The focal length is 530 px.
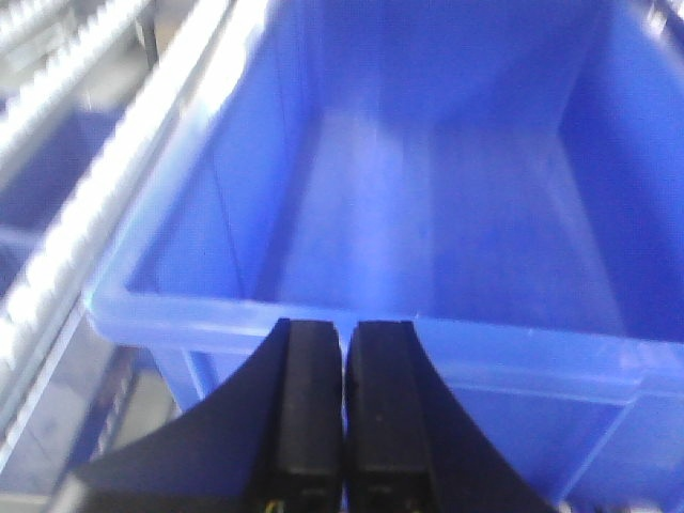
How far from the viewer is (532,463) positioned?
11.80 inches

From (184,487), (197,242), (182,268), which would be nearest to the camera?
(184,487)

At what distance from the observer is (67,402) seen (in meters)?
0.360

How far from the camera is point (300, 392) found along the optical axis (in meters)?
0.093

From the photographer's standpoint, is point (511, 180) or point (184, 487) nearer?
point (184, 487)

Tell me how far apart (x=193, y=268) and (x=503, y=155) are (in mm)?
419

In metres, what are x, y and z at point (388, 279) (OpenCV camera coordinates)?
(0.052, 0.042, 0.468)

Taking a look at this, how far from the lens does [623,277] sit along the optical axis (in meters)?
0.443

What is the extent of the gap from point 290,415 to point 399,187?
0.489 m

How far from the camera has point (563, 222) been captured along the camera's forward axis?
0.526 metres

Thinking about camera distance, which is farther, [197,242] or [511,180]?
[511,180]

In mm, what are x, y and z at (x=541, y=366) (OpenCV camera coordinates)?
(85, 54, 214)

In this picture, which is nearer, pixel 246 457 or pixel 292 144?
pixel 246 457

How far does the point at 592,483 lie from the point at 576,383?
0.140m

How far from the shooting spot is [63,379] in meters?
0.371

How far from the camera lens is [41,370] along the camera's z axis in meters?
0.433

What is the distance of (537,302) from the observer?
45.1 cm

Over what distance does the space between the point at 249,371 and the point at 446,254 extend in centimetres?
41.4

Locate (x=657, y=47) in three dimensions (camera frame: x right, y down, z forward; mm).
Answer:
(267, -151, 434)

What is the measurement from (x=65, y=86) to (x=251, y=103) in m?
0.461

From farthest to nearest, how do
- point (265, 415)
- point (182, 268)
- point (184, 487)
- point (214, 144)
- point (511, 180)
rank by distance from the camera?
point (511, 180) → point (214, 144) → point (182, 268) → point (265, 415) → point (184, 487)

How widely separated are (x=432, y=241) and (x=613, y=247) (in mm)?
156

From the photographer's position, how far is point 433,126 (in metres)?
0.649
